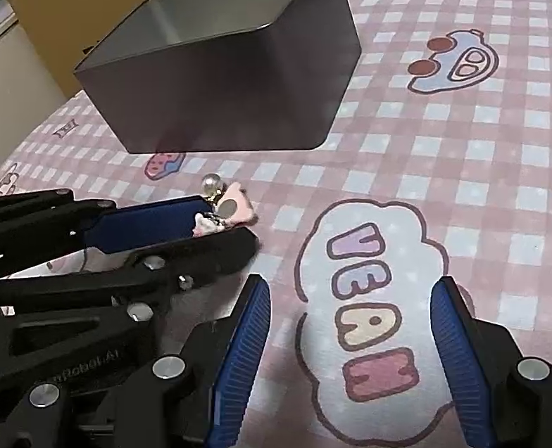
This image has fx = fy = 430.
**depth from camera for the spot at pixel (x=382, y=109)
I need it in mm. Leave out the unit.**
204

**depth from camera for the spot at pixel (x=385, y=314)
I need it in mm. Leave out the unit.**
140

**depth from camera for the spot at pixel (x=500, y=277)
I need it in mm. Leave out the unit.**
130

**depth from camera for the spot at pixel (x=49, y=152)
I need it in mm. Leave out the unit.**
323

